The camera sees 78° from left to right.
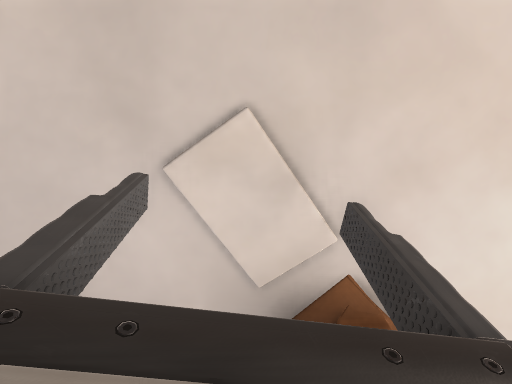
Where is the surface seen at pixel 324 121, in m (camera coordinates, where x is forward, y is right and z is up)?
(0.234, 0.051, 0.052)

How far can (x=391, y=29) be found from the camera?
21.5 centimetres

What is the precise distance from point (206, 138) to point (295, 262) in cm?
12.4

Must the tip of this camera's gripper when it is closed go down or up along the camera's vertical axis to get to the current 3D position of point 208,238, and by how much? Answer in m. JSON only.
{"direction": "down", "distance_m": 0.030}

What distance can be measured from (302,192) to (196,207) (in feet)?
0.274

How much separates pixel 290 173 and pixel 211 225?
0.247ft

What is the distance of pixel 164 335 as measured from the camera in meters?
0.067

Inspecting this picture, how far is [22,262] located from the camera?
3.85 inches

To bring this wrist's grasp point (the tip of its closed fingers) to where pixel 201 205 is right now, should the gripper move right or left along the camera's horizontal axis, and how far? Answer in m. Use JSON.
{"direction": "left", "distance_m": 0.037}

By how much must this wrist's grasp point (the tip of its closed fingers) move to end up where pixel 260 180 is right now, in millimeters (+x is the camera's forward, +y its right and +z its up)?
(34, 9, 17)

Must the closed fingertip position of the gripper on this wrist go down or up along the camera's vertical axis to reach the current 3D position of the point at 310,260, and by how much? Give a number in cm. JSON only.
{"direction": "down", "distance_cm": 5.0}

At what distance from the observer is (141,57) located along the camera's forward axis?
219 mm

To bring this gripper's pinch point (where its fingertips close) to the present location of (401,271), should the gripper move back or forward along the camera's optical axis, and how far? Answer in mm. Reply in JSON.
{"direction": "back", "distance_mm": 74}

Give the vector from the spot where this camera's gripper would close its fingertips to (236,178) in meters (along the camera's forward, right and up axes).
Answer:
(0.033, -0.010, 0.019)

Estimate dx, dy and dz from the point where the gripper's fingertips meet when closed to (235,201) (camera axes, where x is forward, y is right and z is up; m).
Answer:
(0.039, -0.011, 0.001)

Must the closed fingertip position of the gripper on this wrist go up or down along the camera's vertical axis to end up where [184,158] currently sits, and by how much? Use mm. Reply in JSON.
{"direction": "up", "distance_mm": 34}

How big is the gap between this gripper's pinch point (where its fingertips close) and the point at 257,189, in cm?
3.8

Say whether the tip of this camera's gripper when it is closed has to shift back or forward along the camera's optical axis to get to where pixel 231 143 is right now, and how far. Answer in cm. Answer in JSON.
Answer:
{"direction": "forward", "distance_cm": 2.5}

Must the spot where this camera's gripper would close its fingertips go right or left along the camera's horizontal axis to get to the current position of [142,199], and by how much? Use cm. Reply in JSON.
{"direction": "left", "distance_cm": 6.3}

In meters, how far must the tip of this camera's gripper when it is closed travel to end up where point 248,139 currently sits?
0.053
